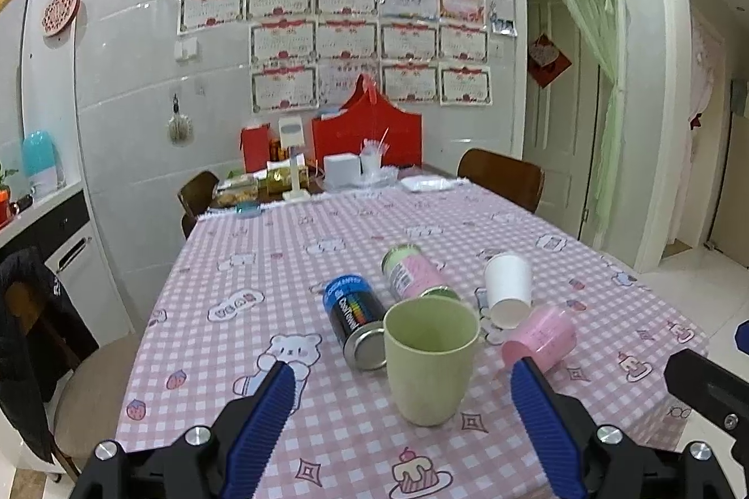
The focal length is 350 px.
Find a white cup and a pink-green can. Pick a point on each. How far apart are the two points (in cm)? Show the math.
White cup: pixel (507, 291), depth ~ 41.9 cm
Pink-green can: pixel (413, 277), depth ~ 42.9 cm
Gap across the image ~ 11.9 cm
Depth gap = 42.9 - 41.9 = 1.0 cm
Straight-line distance = sqrt(gap across the image**2 + depth gap**2) = sqrt(11.9**2 + 1.0**2) = 11.9 cm
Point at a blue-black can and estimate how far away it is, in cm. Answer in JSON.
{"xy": [354, 322], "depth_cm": 35.2}
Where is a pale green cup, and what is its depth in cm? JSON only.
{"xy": [431, 362], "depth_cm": 25.3}
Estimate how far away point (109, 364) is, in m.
1.140
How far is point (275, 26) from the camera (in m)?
1.064
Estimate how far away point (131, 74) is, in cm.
91.3
